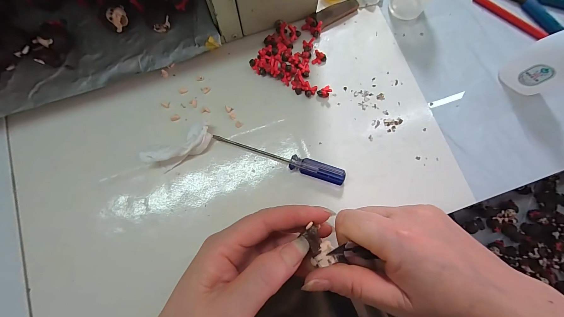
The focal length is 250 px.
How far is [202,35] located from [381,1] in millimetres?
193

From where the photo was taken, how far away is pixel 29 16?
0.249 metres

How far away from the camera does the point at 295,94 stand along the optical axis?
254 millimetres

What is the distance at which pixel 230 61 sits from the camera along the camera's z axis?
0.858 feet

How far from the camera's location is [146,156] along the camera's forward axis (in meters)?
0.225

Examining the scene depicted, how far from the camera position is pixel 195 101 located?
0.251m

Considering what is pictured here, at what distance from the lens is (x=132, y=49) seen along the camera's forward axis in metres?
0.249

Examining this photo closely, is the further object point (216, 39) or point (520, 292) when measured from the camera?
point (216, 39)

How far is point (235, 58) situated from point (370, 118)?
151 millimetres

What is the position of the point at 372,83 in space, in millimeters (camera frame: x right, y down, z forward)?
(92, -76, 255)

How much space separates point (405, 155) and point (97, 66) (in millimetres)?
310

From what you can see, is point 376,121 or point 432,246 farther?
point 376,121

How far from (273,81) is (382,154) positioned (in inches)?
5.08

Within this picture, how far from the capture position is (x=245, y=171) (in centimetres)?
23.9

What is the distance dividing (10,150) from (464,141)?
0.437 metres

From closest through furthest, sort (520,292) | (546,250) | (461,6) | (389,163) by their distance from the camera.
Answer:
(520,292)
(389,163)
(461,6)
(546,250)

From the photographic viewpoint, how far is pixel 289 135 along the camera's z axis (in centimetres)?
24.4

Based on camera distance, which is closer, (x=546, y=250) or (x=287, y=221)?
(x=287, y=221)

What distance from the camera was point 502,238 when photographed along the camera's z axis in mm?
497

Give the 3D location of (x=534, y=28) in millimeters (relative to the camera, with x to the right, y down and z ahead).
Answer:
(256, -132, 254)

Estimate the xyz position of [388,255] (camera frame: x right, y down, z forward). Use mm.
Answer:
(65, 59, 153)

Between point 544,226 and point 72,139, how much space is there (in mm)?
773

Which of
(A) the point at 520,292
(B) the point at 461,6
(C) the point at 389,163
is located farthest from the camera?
(B) the point at 461,6
